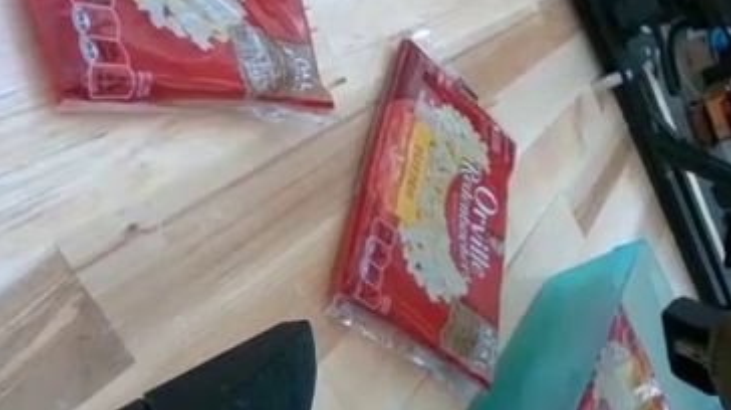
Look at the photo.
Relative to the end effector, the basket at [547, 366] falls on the right.
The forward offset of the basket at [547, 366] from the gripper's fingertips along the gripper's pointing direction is 20 centimetres.
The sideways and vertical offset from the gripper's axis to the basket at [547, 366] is 4 centimetres right and 13 centimetres down.
